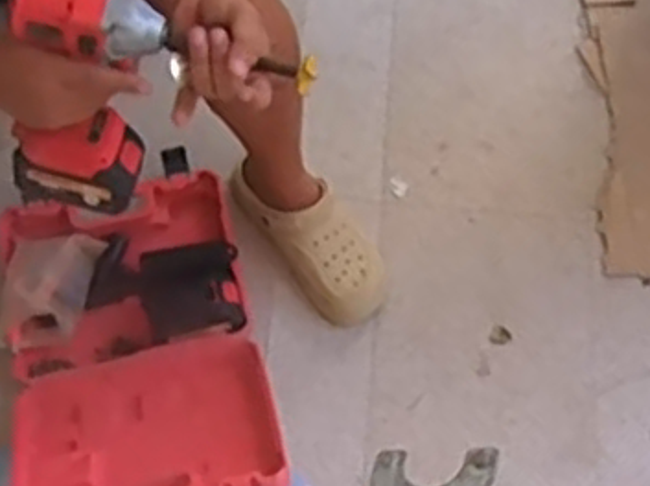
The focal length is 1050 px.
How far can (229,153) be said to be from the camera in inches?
57.06

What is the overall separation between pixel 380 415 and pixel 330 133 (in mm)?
412

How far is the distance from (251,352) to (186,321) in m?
0.101

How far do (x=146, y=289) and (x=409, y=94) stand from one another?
51.0 centimetres

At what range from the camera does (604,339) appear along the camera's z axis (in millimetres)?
1416

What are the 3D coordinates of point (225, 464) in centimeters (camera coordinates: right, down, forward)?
(-11.6, 25.8, 121.5)

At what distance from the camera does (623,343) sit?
4.640 ft

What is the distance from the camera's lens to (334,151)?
4.923 ft

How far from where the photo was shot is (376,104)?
1.567 metres

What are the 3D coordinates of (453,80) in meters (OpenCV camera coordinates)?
(0.195, -0.246, 1.597)

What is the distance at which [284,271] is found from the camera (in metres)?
1.435

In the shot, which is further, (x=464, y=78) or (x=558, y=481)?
(x=464, y=78)

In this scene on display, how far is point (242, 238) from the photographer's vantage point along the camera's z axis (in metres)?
1.422

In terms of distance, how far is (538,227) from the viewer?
149.2 centimetres

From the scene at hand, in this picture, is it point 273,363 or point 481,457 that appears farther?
point 273,363

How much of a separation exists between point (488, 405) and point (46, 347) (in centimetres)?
57.8

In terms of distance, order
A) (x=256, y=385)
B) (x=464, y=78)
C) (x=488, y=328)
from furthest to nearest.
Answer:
(x=464, y=78) > (x=488, y=328) > (x=256, y=385)

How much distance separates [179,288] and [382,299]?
10.89 inches

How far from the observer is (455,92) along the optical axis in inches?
62.39

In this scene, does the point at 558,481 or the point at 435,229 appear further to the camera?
the point at 435,229

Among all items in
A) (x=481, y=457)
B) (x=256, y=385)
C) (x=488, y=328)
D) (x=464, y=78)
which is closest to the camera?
(x=481, y=457)

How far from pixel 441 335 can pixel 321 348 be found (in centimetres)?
16.3

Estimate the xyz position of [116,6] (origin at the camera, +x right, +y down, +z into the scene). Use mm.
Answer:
(-171, -194, 868)
